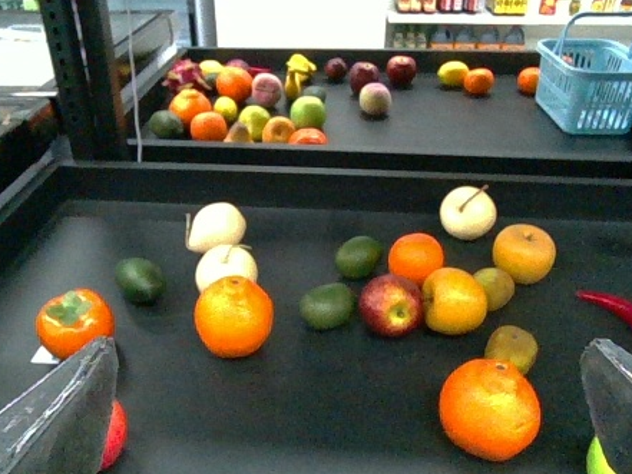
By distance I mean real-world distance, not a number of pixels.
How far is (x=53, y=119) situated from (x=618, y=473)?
1.14 metres

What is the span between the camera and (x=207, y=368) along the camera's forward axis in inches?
27.21

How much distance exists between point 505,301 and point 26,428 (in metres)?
0.77

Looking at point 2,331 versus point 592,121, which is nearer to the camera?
point 2,331

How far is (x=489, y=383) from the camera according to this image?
1.868 ft

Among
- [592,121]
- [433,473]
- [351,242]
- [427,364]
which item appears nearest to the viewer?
[433,473]

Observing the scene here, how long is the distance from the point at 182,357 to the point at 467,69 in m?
1.25

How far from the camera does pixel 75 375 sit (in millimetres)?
86

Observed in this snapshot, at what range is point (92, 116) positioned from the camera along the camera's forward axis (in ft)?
3.32

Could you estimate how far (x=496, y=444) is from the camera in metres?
0.56

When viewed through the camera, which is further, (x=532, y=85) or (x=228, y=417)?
(x=532, y=85)

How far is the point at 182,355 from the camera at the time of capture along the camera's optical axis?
70.7 cm

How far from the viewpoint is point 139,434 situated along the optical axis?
607 millimetres

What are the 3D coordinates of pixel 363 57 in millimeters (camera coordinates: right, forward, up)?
(145, 1760, 553)

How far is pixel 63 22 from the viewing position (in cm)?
89.0

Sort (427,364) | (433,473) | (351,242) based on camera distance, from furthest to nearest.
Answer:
(351,242) → (427,364) → (433,473)

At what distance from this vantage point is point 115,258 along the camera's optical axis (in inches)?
34.86

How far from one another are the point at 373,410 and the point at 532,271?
33.4 centimetres

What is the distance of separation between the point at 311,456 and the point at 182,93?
1038 millimetres

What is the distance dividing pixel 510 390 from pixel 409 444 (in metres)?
0.12

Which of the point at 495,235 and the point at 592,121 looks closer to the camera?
the point at 495,235

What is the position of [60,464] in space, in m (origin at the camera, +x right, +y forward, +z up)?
(-0.037, 0.080, -0.033)

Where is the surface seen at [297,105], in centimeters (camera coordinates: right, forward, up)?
(-4.4, 134.8, 31.2)
